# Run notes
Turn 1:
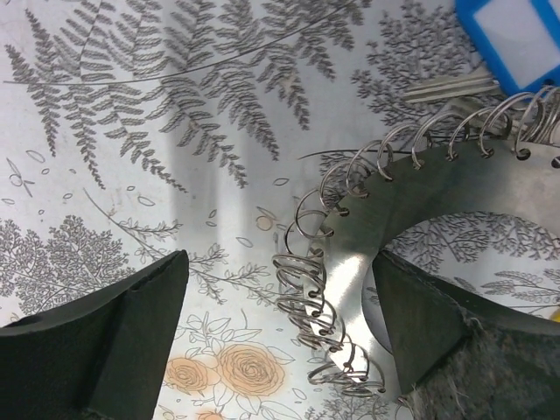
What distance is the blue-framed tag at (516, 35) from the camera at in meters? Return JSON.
{"result_m": 0.111}

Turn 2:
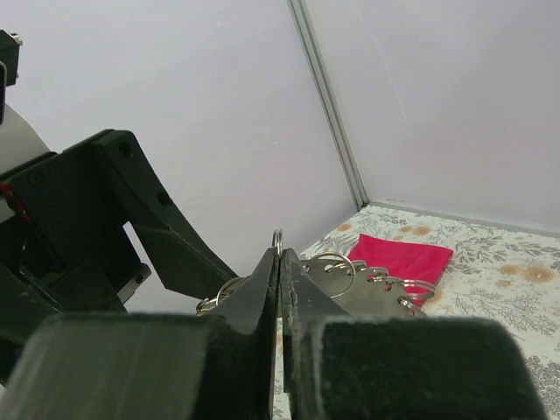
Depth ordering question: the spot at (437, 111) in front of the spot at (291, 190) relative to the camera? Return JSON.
{"result": true}

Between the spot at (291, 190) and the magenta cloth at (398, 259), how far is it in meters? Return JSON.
{"result_m": 0.361}

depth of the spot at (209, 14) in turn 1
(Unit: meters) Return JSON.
{"result_m": 0.127}

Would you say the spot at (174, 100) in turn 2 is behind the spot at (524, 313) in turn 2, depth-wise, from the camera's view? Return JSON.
{"result": true}

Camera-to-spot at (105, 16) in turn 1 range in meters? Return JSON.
{"result_m": 0.135}

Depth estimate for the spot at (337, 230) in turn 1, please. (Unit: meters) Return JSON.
{"result_m": 0.145}

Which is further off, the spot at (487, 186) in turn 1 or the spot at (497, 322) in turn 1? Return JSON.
{"result": "spot at (487, 186) in turn 1"}

